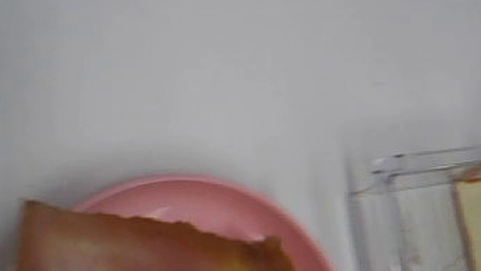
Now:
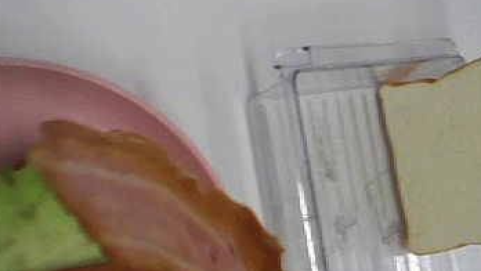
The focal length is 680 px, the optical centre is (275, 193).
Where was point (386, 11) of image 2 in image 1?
[457, 118]
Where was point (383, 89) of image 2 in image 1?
[459, 185]
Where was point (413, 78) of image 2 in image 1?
out of view
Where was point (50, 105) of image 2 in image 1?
[200, 207]
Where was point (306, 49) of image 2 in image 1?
[399, 156]
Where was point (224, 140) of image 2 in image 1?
[328, 230]
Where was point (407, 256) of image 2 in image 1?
out of view
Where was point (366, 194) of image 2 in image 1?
out of view
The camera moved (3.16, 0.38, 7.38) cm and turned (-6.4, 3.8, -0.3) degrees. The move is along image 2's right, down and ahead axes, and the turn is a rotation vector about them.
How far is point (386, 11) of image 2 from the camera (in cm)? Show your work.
Same point in image 1: (457, 118)
Lens distortion: small
With the camera's turn undone = (457, 118) rotated by (6.4, -3.8, 0.3) degrees = (413, 42)
Parallax in y = 42 - 11 = 31 px
Pixels from centre = 42 - 193 = -151 px
Depth = (focal length × move down - pixels from centre × move ahead) / parallax = (680 × 0.38 - (-151) × 7.38) / 31 = (258.4 - (-1114.38)) / 31 = 1372.78 / 31 = 44.3 cm
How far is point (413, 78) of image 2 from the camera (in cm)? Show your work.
Same point in image 1: out of view, so can't triangulate
Estimated depth ≈ 41.2 cm
